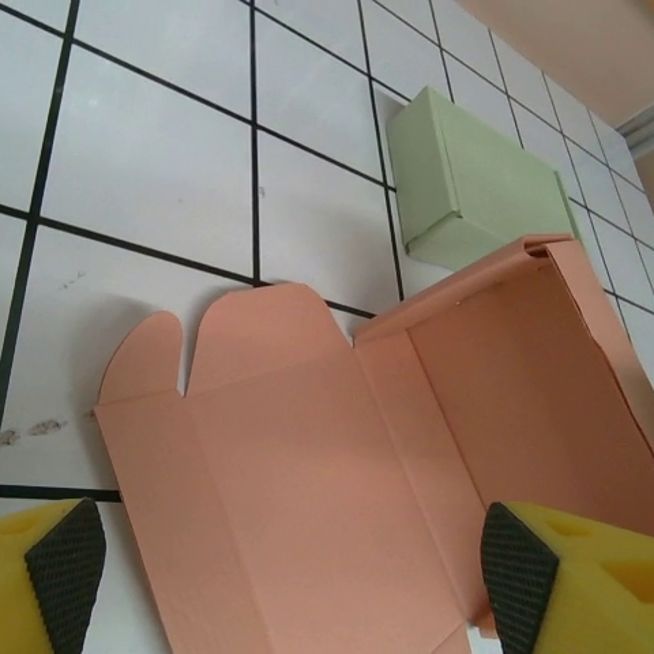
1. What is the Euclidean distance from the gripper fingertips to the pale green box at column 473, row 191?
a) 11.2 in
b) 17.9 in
a)
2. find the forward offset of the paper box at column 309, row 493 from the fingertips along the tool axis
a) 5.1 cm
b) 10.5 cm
b)
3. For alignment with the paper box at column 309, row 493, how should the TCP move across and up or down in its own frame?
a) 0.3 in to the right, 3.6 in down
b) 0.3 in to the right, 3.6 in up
a)
